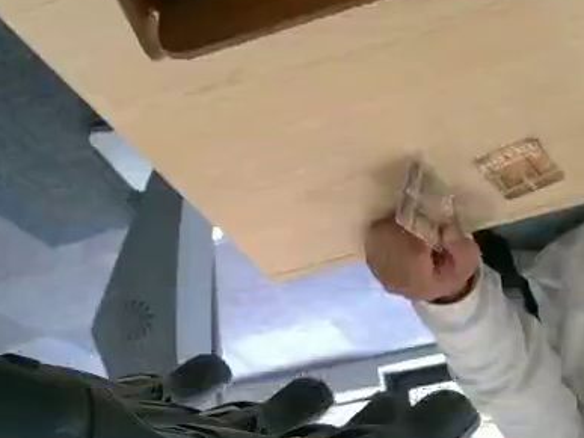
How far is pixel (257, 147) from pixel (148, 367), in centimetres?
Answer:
98.8 cm.
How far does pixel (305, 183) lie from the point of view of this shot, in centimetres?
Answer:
54.3 cm.
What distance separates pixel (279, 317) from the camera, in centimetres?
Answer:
319.7 cm.
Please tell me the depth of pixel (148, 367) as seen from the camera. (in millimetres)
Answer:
1365 mm.
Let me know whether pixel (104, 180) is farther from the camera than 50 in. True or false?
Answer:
True.
